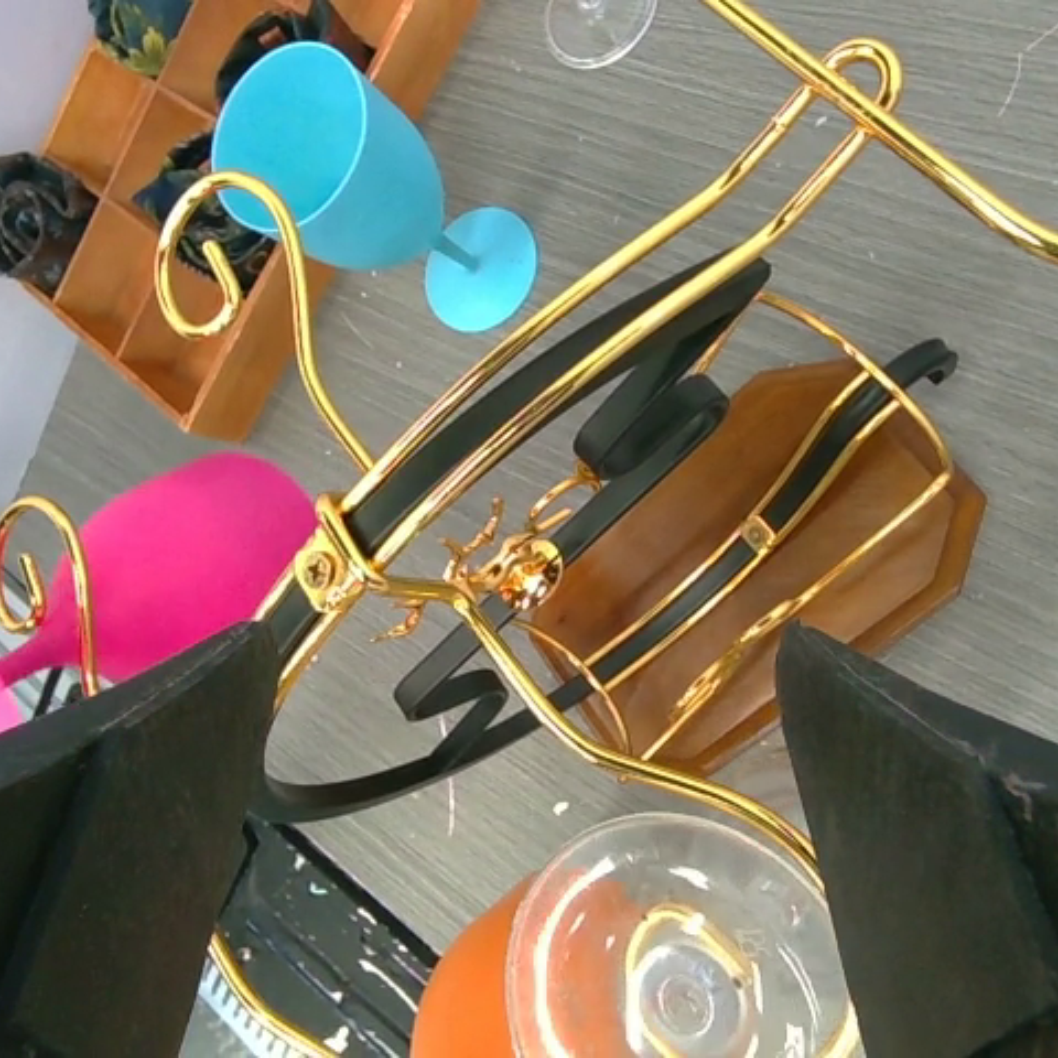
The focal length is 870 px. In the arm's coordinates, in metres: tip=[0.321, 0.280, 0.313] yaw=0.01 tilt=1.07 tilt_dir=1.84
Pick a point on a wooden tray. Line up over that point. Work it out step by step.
Wooden tray: pixel (907, 578)
Where the gripper would land: (793, 654)
Offset right in the image ~ 0.053 m
Offset up in the image ~ 0.033 m
Image right, in the arm's axes = (cos(yaw), sin(yaw)) = (cos(0.01), sin(0.01)) = (1.000, 0.010)
Image up, in the arm's axes = (-sin(yaw), cos(yaw)) = (-0.010, 1.000)
Move = offset right * image right + offset up * image up = 0.053 * (1.000, 0.010) + 0.033 * (-0.010, 1.000) = (0.053, 0.034) m
Goal = tip + move = (0.321, 0.280) + (0.053, 0.034) = (0.374, 0.314) m
Length of the move = sqrt(0.053**2 + 0.034**2) = 0.063 m
Lined up before moving (within 0.02 m)? 0.063 >= 0.02, so no
